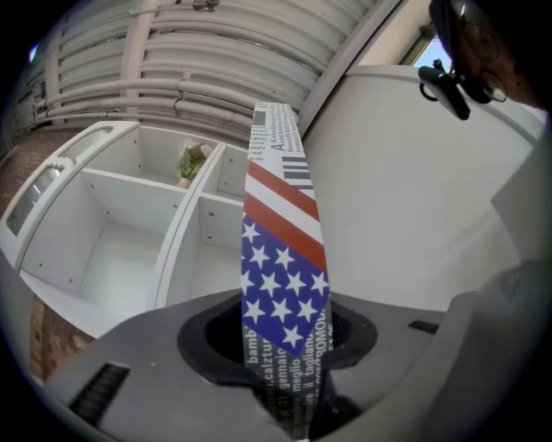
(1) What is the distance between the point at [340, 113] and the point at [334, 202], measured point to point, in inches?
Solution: 28.9 in
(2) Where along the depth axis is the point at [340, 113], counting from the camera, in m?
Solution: 0.772 m
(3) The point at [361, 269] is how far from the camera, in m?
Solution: 0.479 m
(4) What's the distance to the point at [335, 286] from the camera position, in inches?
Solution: 22.5 in
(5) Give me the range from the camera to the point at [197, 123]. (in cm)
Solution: 88.8 cm
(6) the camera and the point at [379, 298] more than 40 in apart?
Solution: No
